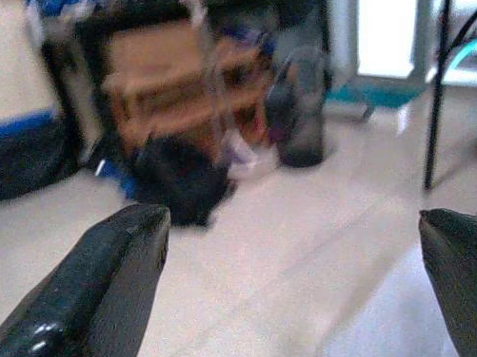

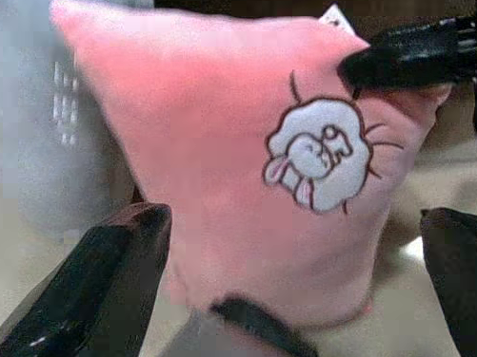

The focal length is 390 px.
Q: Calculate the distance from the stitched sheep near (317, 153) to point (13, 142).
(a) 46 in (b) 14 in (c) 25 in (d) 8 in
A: (b)
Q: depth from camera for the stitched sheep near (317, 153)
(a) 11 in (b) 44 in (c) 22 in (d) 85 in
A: (a)
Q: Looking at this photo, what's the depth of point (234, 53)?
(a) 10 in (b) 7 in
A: (a)
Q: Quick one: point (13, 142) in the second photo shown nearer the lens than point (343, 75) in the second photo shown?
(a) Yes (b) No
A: (b)
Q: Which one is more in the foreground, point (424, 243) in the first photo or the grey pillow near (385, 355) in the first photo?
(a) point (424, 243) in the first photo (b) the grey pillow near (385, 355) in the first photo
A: (a)
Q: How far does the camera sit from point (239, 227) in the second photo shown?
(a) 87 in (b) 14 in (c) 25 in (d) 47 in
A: (b)
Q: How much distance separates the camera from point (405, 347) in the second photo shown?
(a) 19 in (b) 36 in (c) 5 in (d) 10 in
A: (a)
